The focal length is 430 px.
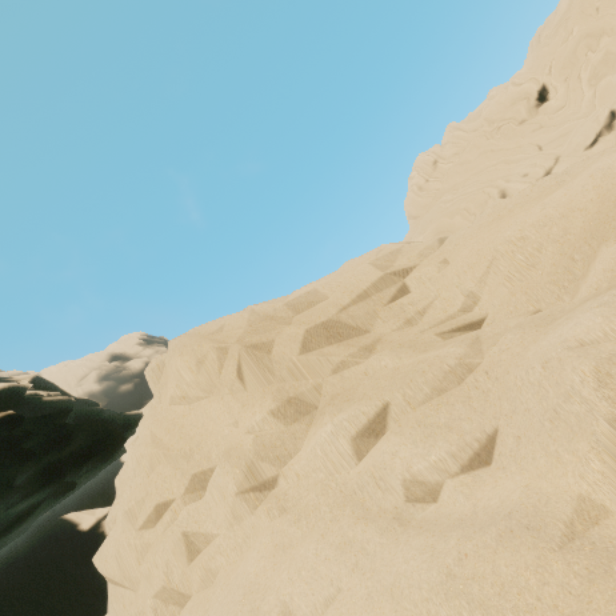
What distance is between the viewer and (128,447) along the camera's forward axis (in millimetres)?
4809

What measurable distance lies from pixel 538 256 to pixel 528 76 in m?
53.4

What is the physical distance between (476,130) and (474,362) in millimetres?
56054

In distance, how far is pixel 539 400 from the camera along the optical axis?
171cm

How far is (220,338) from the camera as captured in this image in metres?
3.84

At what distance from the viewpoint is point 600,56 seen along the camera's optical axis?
35827mm

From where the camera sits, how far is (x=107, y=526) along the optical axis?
429 cm

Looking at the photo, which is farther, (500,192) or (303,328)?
(500,192)

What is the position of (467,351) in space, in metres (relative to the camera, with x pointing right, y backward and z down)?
(0.90, -2.32, 0.25)

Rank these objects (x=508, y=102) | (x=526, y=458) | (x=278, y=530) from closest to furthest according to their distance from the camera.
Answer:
(x=526, y=458), (x=278, y=530), (x=508, y=102)

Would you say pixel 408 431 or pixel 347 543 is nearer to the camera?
pixel 347 543

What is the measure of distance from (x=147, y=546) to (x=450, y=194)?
42.3 m

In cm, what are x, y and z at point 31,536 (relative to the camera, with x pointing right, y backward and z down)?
(-3110, -5148, 2606)

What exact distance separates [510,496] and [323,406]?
149 cm

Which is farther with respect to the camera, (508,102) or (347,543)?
(508,102)

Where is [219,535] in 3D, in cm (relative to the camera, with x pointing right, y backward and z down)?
(-56, -283, 148)

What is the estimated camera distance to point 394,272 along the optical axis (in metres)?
3.54

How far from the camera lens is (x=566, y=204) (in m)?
2.52

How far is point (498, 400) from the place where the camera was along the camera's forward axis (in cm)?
202

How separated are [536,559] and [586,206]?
1.98m

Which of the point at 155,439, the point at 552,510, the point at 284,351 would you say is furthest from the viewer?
the point at 155,439

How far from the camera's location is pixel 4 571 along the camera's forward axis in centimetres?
4747

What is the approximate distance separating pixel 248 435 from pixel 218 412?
0.60 meters
